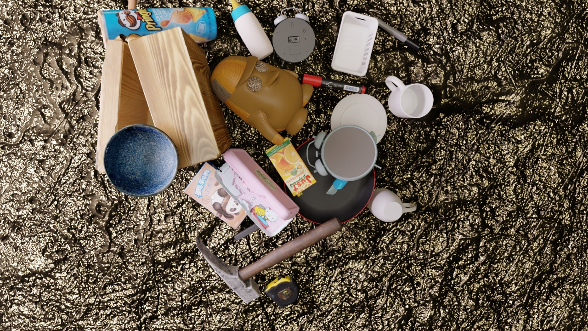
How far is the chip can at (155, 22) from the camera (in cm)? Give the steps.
Opposite edges: (100, 27), (216, 25)
Physical span across the line of sight ≈ 24.2 cm
Span in the image = √((216 - 100)² + (27 - 25)²) = 116 px
Focal length ≈ 420 px
Distance from the camera = focal length × physical span / span in the image = 420 × 24.2 / 116 = 87.6 cm
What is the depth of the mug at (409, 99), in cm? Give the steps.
Opposite edges: (388, 99), (433, 98)
Physical span across the line of sight ≈ 10.2 cm
Span in the image = √((433 - 388)² + (99 - 98)²) = 45 px
Distance from the camera = focal length × physical span / span in the image = 420 × 10.2 / 45 = 95.2 cm
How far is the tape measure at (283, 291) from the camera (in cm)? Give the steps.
Opposite edges: (272, 281), (294, 302)
Physical span across the line of sight ≈ 7.5 cm
Span in the image = √((294 - 272)² + (302 - 281)²) = 30 px
Distance from the camera = focal length × physical span / span in the image = 420 × 7.5 / 30 = 105.0 cm
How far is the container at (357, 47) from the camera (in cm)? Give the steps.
Opposite edges: (362, 14), (347, 73)
Physical span across the line of sight ≈ 13.7 cm
Span in the image = √((362 - 347)² + (73 - 14)²) = 61 px
Distance from the camera = focal length × physical span / span in the image = 420 × 13.7 / 61 = 94.3 cm
